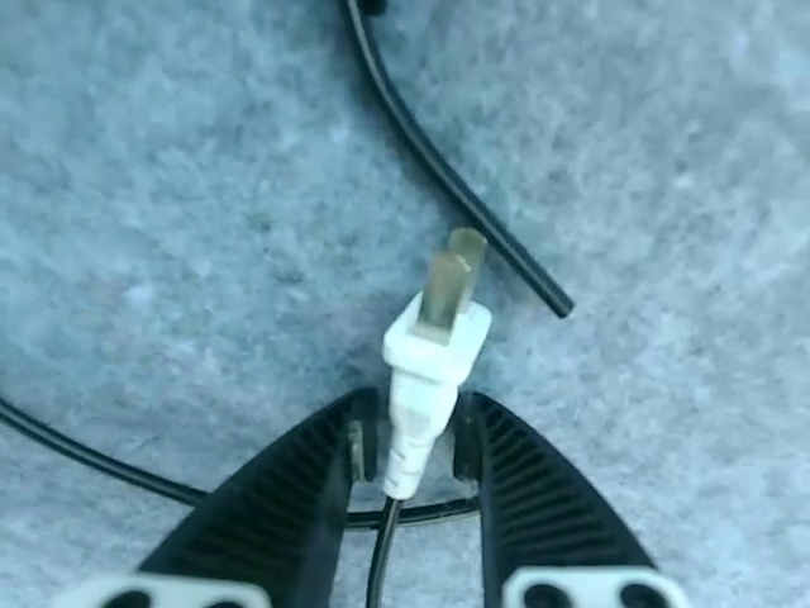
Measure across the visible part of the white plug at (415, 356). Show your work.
Real size ≈ 1.5 cm
Edges: (384, 342), (466, 379)
Size in pixels = √((466 − 384)² + (379 − 342)²) = 90 px
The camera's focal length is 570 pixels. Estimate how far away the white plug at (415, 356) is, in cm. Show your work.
Distance = focal length × real size ÷ size in pixels = 570 × 1.5 ÷ 90 = 9.5 cm
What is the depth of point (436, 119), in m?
0.092
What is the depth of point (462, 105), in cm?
9.1
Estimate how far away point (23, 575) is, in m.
0.143
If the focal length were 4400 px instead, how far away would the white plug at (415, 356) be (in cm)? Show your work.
Distance = focal length × real size ÷ size in pixels = 4400 × 1.5 ÷ 90 = 73.3 cm
